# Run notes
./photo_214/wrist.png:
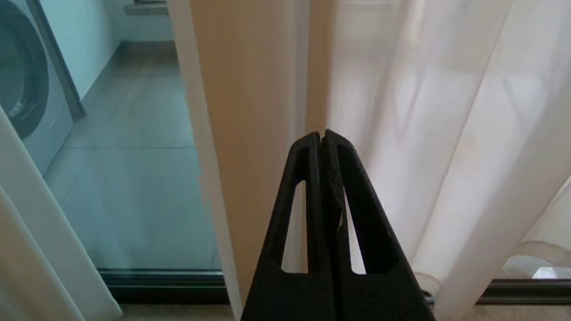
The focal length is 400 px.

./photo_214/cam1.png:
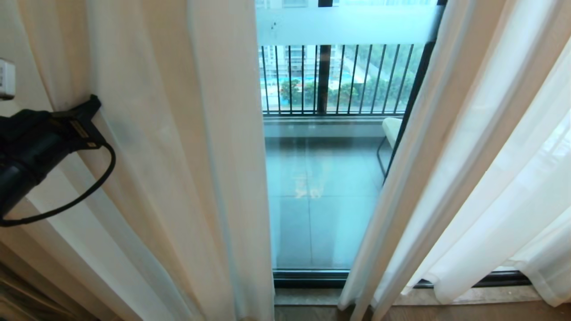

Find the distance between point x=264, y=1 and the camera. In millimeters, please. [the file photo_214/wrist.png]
~426 millimeters.

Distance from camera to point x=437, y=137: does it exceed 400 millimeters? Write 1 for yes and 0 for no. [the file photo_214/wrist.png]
1

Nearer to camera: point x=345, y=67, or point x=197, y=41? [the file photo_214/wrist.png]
Point x=197, y=41.

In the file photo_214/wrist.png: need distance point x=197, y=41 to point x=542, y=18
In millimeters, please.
~472 millimeters.

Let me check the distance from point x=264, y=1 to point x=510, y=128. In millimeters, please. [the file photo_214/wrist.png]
~500 millimeters.

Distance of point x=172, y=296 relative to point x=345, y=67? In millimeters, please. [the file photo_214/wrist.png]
~830 millimeters.

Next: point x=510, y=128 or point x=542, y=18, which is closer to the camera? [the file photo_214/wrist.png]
Point x=542, y=18.

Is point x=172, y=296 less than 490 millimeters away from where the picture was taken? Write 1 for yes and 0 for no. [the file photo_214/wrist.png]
0

